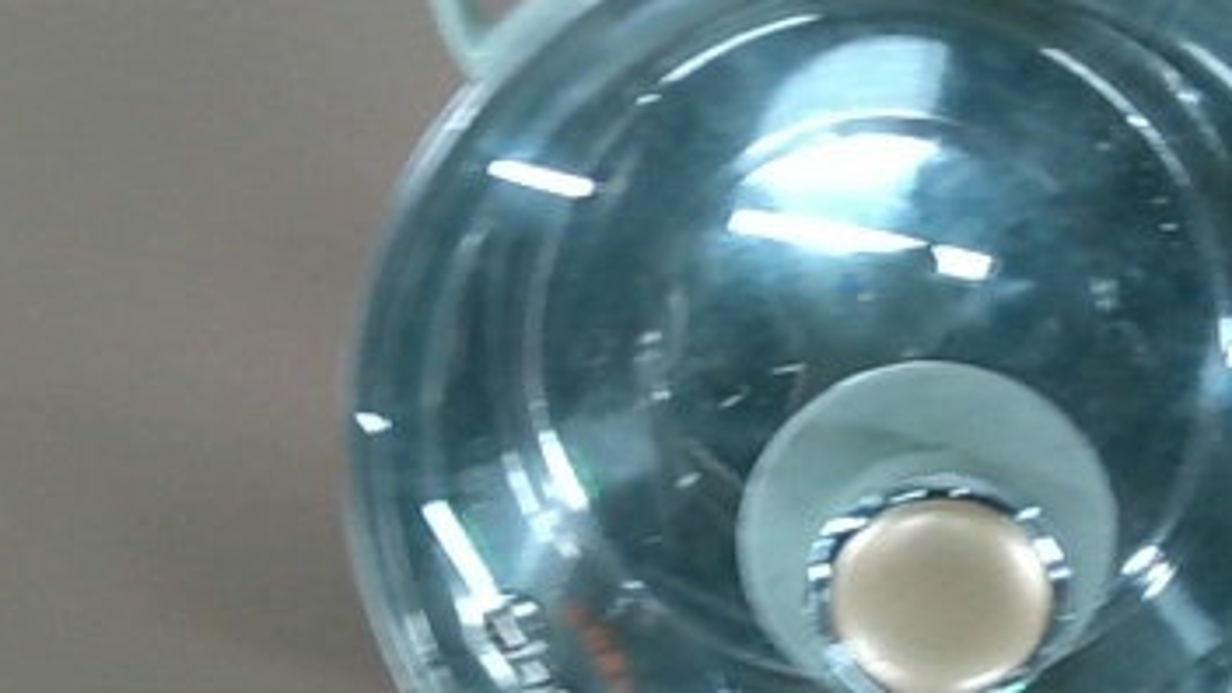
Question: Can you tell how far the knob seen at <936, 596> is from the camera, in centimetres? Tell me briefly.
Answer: Maybe 23 centimeters.

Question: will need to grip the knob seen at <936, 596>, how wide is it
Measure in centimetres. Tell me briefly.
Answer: That'd be about 4 centimeters.

